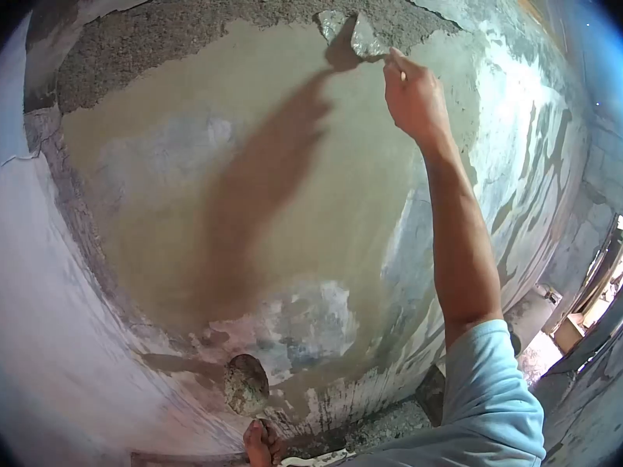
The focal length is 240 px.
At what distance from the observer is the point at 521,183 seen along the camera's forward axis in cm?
66.9

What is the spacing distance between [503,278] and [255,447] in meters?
1.464

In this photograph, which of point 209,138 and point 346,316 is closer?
point 209,138

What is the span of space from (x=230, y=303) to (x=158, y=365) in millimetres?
374

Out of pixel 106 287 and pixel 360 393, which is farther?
pixel 360 393

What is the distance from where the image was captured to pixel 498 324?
214 mm

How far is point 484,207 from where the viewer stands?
64.0 centimetres

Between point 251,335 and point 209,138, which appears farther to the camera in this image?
point 251,335

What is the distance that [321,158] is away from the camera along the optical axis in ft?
1.291

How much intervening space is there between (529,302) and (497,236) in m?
1.268

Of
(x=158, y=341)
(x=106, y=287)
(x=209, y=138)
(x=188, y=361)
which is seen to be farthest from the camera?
(x=188, y=361)

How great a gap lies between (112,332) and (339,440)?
1.713m

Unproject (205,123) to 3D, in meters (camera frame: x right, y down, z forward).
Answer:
(-0.158, -0.165, 0.305)

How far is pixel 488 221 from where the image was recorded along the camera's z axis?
2.262ft

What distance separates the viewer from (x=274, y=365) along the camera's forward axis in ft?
2.225

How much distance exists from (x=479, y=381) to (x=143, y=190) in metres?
0.523

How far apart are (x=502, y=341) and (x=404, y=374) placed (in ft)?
4.042

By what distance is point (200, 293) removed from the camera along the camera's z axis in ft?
1.480

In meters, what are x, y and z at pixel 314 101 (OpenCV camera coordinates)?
(0.004, -0.209, 0.336)

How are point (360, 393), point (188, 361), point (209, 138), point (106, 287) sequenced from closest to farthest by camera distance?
point (209, 138), point (106, 287), point (188, 361), point (360, 393)

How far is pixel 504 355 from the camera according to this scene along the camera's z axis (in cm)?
17.9

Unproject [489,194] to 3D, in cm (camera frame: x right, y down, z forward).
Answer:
(57.6, -13.4, 61.3)

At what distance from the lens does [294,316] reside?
1.916 ft
